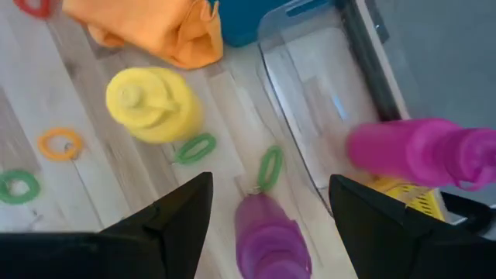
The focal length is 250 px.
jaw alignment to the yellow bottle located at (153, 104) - Left by 8 centimetres, up by 2 centimetres
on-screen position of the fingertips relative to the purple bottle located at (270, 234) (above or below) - Above
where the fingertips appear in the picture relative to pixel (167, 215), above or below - Above
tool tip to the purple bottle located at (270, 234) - 16 centimetres
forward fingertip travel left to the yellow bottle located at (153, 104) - 9 centimetres
